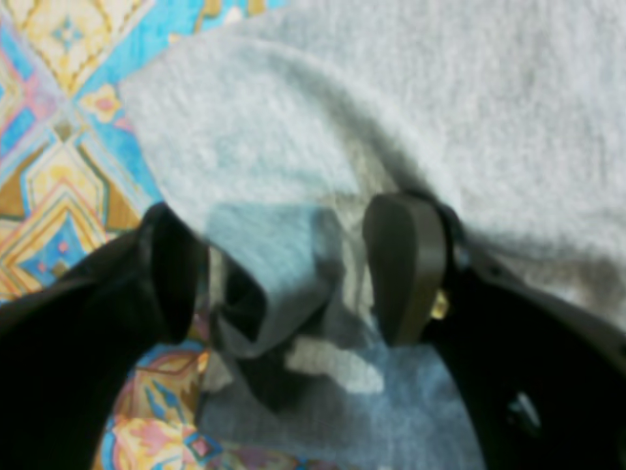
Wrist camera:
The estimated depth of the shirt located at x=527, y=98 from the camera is 10.4 cm.
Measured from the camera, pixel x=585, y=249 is 10.5 cm away.
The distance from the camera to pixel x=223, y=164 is 10.6 cm.
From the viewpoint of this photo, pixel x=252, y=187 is 10.5 cm away.
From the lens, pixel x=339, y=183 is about 10.2 cm away.
